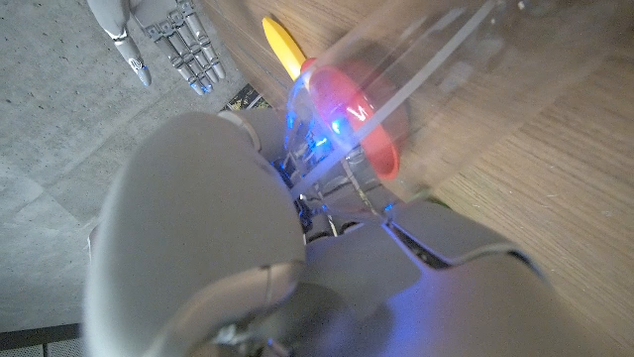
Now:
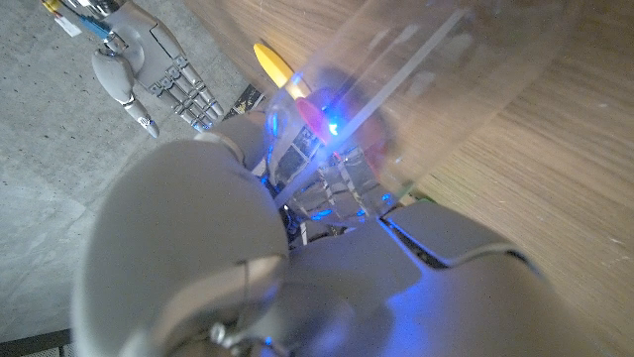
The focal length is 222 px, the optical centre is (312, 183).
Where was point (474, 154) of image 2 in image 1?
[531, 127]
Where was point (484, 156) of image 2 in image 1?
[548, 127]
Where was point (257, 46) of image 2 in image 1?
[266, 20]
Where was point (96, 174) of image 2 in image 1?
[63, 153]
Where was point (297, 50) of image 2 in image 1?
[313, 19]
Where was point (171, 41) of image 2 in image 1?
out of view
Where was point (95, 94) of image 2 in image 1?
[76, 64]
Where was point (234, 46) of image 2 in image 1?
[237, 34]
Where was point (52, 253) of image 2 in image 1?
out of view
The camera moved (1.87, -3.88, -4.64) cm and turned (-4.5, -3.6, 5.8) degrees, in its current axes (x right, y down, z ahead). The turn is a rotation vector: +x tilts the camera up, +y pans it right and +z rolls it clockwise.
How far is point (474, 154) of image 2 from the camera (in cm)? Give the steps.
In image 1: (531, 127)
Lens distortion: small
With the camera's turn undone = (531, 127) rotated by (4.5, 3.6, -5.8) degrees = (559, 78)
Disparity in x = 559 - 474 = 85 px
Pixels from centre = 559 - 312 = 247 px
Depth = (focal length × move right - pixels from centre × move ahead) / disparity = (222 × 1.87 - 247 × (-4.64)) / 85 = (415.14 - (-1146.08)) / 85 = 1561.22 / 85 = 18.4 cm
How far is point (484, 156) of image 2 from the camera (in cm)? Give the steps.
In image 1: (548, 127)
Lens distortion: small
With the camera's turn undone = (548, 127) rotated by (4.5, 3.6, -5.8) degrees = (579, 76)
Disparity in x = 579 - 484 = 95 px
Pixels from centre = 579 - 312 = 267 px
Depth = (focal length × move right - pixels from centre × move ahead) / disparity = (222 × 1.87 - 267 × (-4.64)) / 95 = (415.14 - (-1238.88)) / 95 = 1654.02 / 95 = 17.4 cm
